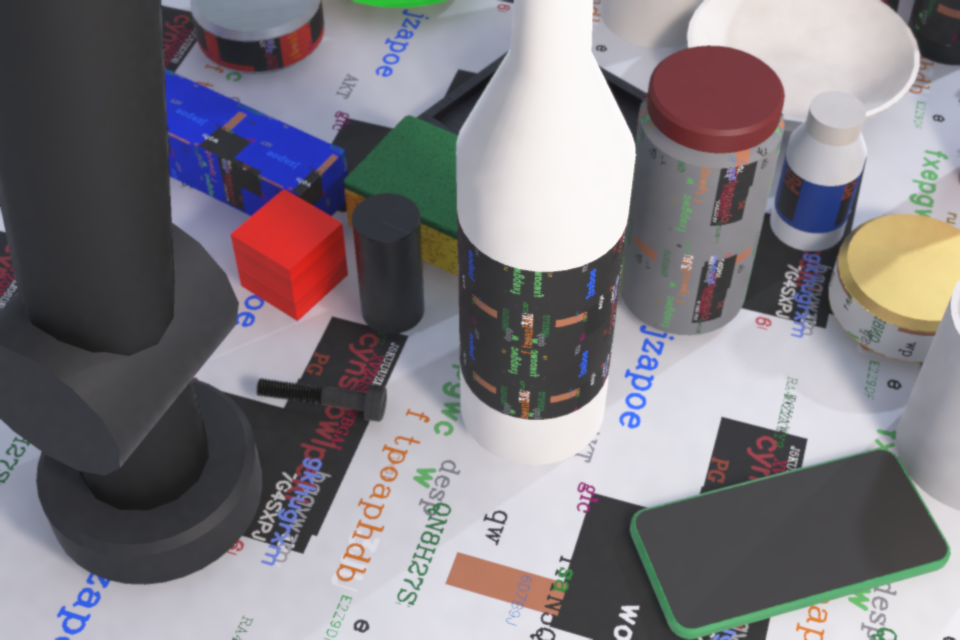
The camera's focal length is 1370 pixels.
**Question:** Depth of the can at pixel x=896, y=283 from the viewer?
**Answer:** 73.1 cm.

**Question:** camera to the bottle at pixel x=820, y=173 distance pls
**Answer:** 74.6 cm.

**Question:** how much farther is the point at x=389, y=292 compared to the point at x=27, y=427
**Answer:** 14.0 cm.

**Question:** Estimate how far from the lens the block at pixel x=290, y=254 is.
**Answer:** 73.3 cm.

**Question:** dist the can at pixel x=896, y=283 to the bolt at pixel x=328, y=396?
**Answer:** 30.8 cm.

